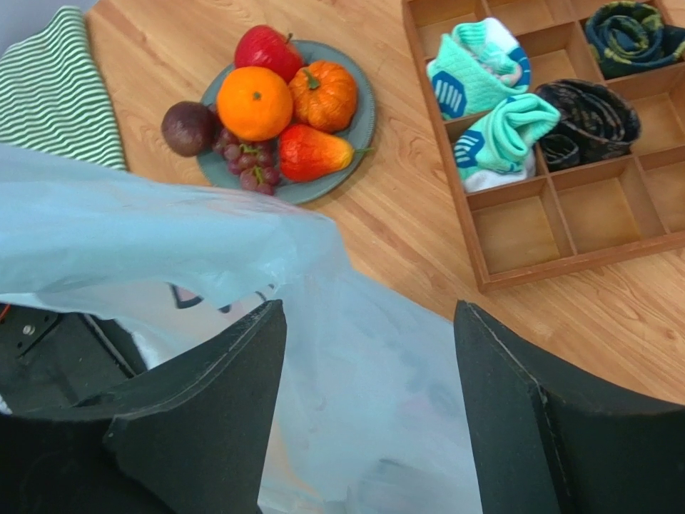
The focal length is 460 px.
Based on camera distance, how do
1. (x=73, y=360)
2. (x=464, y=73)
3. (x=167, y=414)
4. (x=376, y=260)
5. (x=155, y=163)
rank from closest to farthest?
(x=167, y=414), (x=464, y=73), (x=376, y=260), (x=73, y=360), (x=155, y=163)

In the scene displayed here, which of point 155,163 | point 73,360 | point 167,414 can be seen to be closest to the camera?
point 167,414

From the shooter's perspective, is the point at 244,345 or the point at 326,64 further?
the point at 326,64

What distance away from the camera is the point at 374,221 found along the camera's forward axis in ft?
1.67

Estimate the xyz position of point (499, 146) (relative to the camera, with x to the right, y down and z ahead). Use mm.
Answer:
(148, -104, 425)

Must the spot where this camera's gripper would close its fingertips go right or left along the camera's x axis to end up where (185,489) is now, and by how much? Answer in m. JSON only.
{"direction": "left", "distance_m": 0.033}

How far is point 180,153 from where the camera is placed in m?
0.52

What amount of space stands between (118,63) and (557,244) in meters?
0.61

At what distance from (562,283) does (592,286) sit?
0.03 metres

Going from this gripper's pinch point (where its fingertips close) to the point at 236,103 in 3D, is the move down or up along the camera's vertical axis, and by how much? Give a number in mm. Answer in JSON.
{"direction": "up", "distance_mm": 167}

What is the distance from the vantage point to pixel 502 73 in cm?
44.7

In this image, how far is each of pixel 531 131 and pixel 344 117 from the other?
7.79 inches

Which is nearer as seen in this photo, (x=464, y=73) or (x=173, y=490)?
(x=173, y=490)

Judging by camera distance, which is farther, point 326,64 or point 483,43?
point 326,64

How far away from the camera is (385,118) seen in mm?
540

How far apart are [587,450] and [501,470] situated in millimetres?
45

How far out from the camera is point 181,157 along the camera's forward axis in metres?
0.58

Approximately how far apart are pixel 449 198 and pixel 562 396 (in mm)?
448

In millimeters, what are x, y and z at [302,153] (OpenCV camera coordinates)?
(-40, -107, 480)

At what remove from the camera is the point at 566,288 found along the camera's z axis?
44.8cm

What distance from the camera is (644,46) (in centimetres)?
44.6

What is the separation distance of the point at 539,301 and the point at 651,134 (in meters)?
0.22

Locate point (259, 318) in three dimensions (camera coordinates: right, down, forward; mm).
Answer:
(-23, 17, 129)

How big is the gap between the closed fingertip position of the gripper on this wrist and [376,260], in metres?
0.35

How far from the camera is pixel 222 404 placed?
90mm

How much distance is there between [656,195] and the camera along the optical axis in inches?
17.71

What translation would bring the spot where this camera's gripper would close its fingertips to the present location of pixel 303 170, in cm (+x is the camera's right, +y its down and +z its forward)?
(-4.9, -10.8, 33.8)
